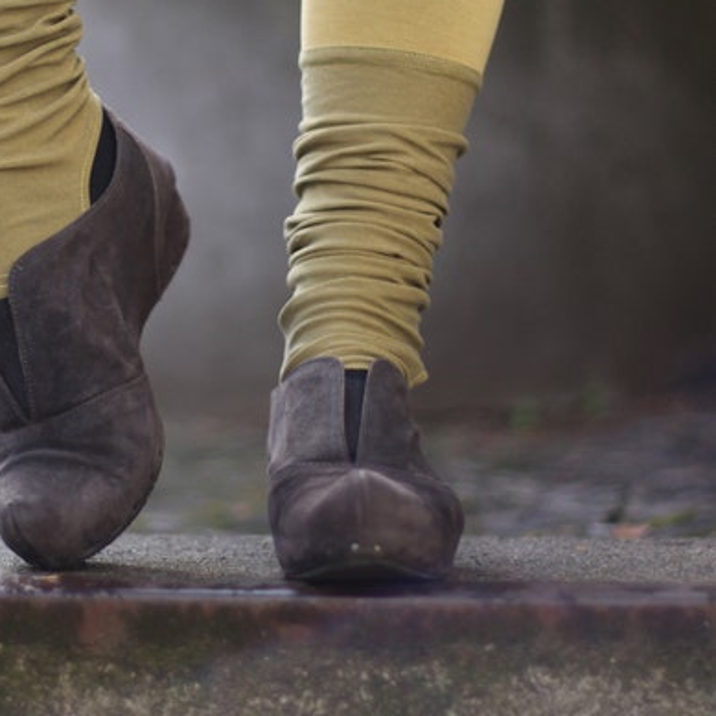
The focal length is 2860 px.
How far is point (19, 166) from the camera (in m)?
1.338
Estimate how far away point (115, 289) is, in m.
1.377
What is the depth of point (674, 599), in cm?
123.1
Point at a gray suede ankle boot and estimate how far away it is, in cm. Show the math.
Location: (81, 369)
Edge pixels: (37, 564), (133, 137)
Apparent span = √((133 - 37)² + (564 - 137)²) = 438 px
True span ≈ 20.5 cm
Depth = focal length · true span / apparent span = 2860 · 20.5 / 438 = 133.9 cm
